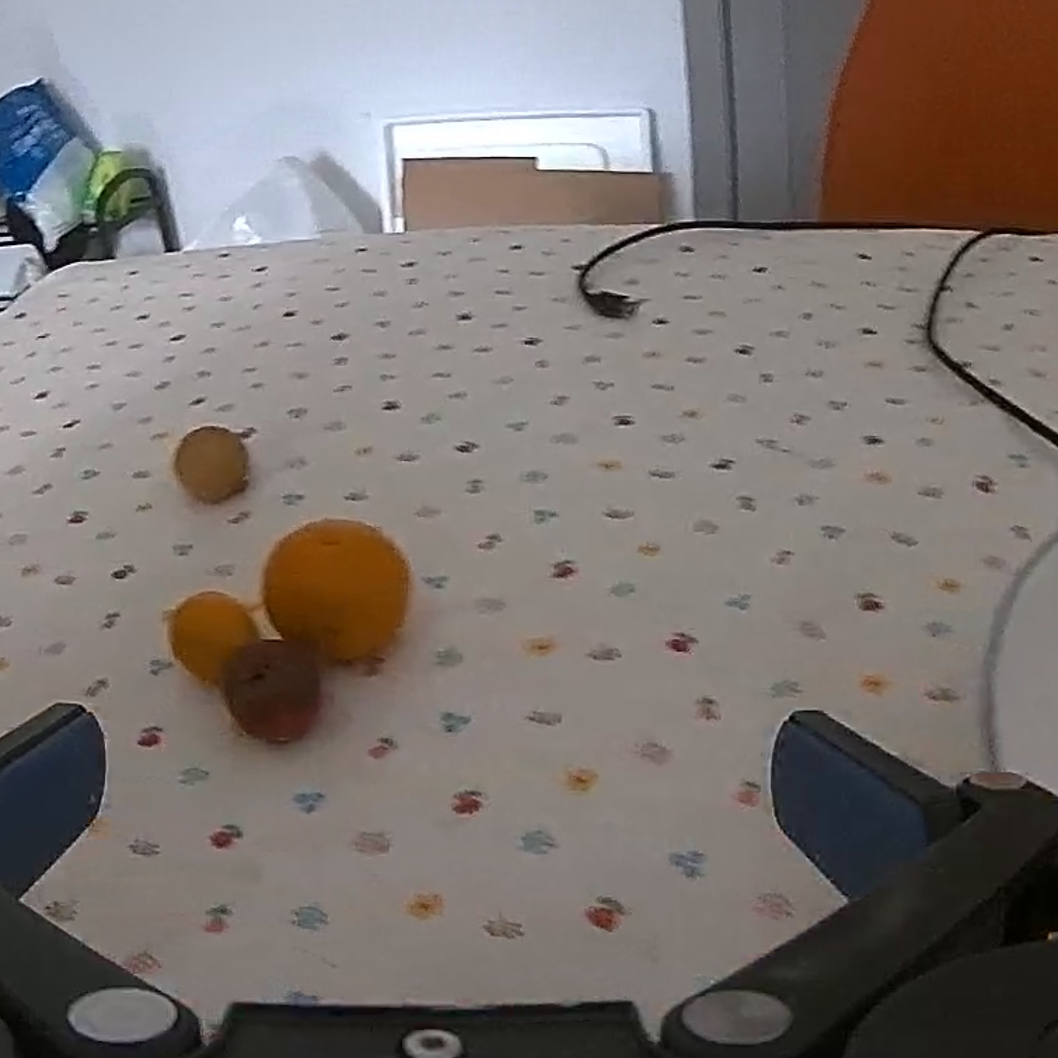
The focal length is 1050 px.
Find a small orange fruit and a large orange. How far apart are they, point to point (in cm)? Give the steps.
Small orange fruit: pixel (210, 624), depth ≈ 26.6 cm
Large orange: pixel (335, 579), depth ≈ 26.2 cm
Difference in the image plane ≈ 3.5 cm
Depth difference = 26.6 - 26.2 = 0.4 cm
Total distance = √(difference in the image plane² + depth difference²) = √(3.5² + 0.4²) = 3.5 cm
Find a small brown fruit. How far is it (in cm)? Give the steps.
Location: (273, 687)
Edge pixels: (272, 641), (272, 744)
Span in pixels = 744 - 641 = 103 px
Physical span ≈ 2.5 cm
Distance from the camera = focal length × physical span / span in pixels = 1050 × 2.5 / 103 = 25.5 cm
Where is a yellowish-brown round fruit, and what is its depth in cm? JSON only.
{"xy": [210, 458], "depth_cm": 34.9}
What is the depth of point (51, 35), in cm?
180.9
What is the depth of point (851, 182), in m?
0.59
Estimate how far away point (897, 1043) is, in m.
0.05
